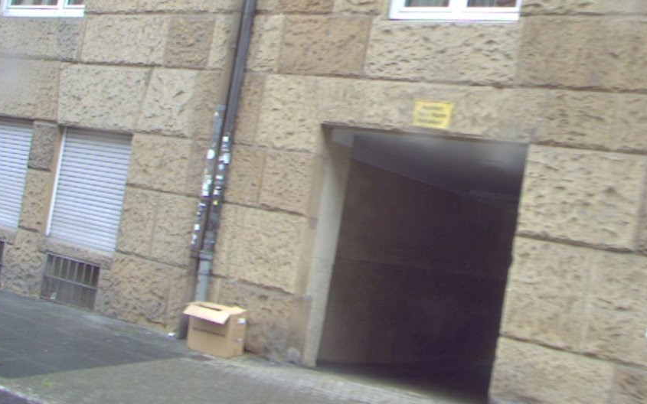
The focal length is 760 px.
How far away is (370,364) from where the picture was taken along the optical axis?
10306 millimetres

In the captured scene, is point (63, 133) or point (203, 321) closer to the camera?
point (203, 321)

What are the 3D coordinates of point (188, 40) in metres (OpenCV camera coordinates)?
(-1.53, -1.77, 8.81)

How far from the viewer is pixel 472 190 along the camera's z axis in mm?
12371

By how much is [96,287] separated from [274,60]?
374 centimetres

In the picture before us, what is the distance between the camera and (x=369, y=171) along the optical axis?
9.69 m

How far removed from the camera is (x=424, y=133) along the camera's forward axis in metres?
6.99

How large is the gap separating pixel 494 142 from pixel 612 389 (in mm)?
2245

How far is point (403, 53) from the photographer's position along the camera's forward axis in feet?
23.6

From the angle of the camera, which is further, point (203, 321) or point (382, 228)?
point (382, 228)

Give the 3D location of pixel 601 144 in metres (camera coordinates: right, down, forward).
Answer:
(2.28, -0.45, 6.08)

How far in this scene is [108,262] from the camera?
9.13 meters

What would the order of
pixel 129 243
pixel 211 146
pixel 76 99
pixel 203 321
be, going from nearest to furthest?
pixel 203 321, pixel 211 146, pixel 129 243, pixel 76 99

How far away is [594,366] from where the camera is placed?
19.4 feet

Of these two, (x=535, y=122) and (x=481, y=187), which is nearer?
(x=535, y=122)

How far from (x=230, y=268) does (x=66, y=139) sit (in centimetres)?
331

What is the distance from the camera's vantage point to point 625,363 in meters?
5.79

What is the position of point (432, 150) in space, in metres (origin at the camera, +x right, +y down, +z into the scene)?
(1.21, -0.54, 8.23)

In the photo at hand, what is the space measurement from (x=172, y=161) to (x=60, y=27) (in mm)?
2822

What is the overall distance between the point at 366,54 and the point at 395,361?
16.6 ft

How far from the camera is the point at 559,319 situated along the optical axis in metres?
6.13

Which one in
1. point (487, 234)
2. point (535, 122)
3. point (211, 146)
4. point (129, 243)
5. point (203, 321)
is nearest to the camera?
point (535, 122)

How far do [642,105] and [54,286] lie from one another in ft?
24.1
